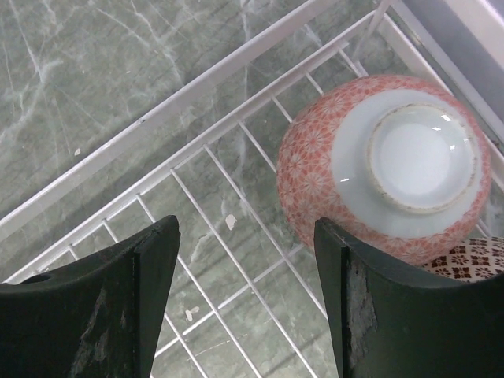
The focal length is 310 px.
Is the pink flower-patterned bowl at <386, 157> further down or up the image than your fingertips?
up
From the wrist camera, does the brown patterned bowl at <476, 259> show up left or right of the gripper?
right
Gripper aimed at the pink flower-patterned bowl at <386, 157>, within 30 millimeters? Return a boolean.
false
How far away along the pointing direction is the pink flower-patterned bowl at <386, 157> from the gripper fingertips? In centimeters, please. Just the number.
0.8
